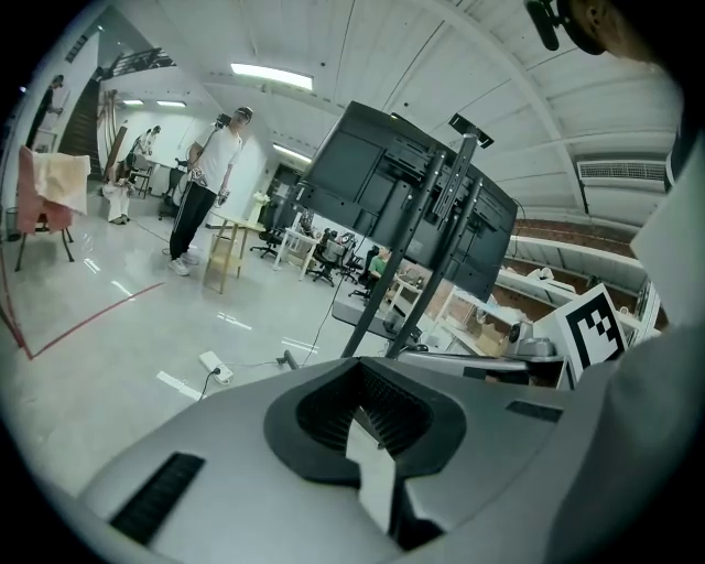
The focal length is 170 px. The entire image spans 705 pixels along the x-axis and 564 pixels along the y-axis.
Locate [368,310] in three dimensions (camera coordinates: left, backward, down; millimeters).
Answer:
(-56, -683, 133)

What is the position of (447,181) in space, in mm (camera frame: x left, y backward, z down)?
(-419, -636, -439)

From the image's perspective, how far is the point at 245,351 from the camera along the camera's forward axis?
0.97m

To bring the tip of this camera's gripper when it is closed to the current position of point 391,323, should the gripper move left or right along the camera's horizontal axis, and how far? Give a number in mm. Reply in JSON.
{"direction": "right", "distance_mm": 190}

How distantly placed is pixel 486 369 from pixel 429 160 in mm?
833

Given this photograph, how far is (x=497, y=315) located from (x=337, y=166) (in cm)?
182.9

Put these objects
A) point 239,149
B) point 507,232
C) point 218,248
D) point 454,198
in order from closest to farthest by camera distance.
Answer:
point 454,198 → point 507,232 → point 239,149 → point 218,248

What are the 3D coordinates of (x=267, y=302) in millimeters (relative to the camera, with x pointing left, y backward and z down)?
(973, -1713, 269)

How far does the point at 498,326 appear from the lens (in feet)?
5.34

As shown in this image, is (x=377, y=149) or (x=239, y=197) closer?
(x=377, y=149)

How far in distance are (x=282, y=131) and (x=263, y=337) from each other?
4703 mm

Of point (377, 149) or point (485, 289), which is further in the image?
point (485, 289)

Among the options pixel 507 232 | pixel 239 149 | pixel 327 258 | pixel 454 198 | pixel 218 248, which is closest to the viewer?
pixel 454 198

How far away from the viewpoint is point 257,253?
3131 millimetres

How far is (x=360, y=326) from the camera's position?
0.69m

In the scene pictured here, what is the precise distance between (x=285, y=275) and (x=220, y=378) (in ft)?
7.34

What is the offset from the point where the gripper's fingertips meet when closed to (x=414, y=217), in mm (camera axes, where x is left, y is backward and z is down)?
(-228, -508, -294)

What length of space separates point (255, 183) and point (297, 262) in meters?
2.83

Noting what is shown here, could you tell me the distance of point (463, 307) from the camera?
2340 mm

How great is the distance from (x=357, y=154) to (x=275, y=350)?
1371 millimetres

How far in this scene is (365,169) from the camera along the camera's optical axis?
700 mm

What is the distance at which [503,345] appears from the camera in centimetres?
122.2

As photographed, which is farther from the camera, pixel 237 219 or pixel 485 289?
pixel 237 219

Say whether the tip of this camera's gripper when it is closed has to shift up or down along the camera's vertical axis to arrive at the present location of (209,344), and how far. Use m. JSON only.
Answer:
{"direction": "down", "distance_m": 0.382}

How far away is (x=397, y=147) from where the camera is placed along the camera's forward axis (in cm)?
61.0

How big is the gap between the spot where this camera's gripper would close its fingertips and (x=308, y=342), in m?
1.50

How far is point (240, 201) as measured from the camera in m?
3.72
